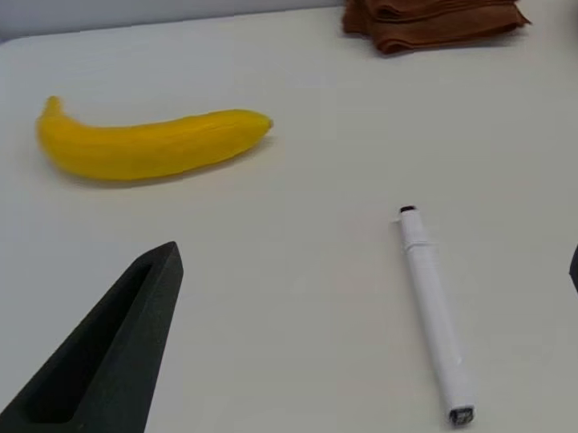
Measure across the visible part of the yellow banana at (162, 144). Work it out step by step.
Actual size: about 16.3 cm
Edges: (37, 135), (249, 151)
Apparent size = sqrt((249 - 37)^2 + (151 - 135)^2) = 213 px
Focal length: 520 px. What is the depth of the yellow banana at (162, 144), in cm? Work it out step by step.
Distance from the camera = focal length * actual size / apparent size = 520 * 16.3 / 213 = 39.8 cm
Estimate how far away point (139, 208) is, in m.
0.386
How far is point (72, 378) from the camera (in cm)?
8.3
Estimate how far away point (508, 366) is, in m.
0.298
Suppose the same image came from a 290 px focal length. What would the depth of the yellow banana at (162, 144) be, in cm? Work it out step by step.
Distance from the camera = focal length * actual size / apparent size = 290 * 16.3 / 213 = 22.2 cm
